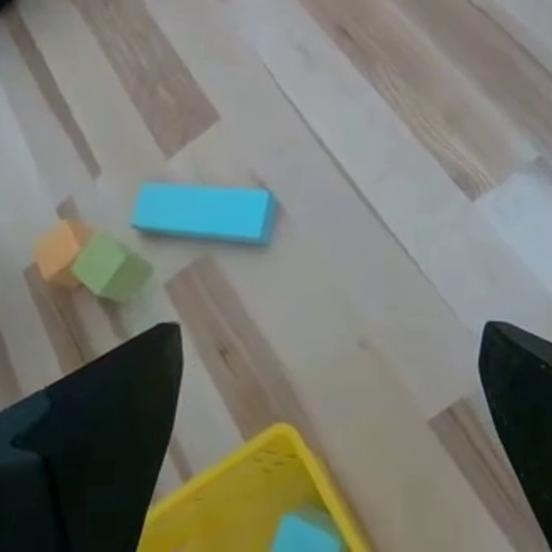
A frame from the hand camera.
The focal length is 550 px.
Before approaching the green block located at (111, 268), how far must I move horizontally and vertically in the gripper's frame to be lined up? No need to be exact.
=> Left 11cm and down 7cm
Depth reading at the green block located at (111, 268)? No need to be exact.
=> Roughly 32cm
